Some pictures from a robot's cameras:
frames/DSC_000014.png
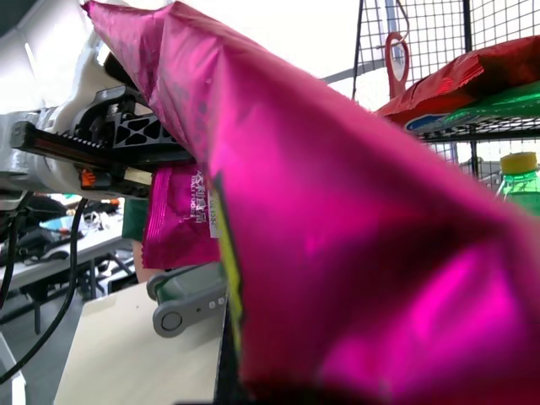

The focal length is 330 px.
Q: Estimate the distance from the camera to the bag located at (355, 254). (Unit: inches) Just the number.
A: 2.7
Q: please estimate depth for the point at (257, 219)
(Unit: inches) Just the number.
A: 3.2
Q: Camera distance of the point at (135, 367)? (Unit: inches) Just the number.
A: 17.0
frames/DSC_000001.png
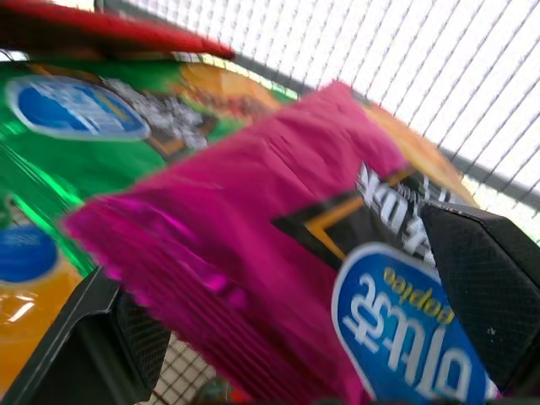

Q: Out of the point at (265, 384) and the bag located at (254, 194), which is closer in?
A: point at (265, 384)
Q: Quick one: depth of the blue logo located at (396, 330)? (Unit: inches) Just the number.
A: 3.7
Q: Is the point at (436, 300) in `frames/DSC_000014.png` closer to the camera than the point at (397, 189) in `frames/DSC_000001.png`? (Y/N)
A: Y
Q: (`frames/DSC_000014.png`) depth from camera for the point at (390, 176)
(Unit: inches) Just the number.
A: 2.8
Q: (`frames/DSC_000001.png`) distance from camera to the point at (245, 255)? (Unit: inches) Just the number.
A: 3.1
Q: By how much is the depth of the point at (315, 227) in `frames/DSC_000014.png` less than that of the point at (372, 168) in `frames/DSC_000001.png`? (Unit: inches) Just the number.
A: 2.2
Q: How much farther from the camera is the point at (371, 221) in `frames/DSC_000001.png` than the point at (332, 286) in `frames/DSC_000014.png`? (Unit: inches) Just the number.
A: 1.5
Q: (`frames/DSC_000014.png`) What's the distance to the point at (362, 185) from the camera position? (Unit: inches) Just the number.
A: 2.8
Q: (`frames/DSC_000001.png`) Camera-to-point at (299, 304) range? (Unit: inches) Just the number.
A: 3.3
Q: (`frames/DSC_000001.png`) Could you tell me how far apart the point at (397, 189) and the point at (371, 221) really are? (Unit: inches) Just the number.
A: 1.1
